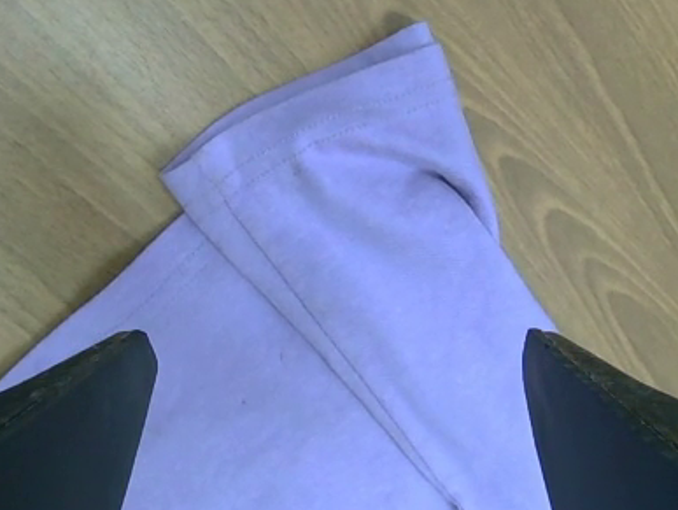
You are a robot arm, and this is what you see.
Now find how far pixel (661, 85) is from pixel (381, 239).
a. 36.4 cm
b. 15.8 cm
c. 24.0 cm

b

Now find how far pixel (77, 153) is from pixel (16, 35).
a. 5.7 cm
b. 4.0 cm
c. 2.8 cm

b

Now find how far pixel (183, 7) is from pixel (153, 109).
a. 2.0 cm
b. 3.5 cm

b

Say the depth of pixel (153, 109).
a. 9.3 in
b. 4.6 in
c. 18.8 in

a

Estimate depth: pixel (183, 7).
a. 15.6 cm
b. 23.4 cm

b

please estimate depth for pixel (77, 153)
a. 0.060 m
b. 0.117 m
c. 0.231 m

c

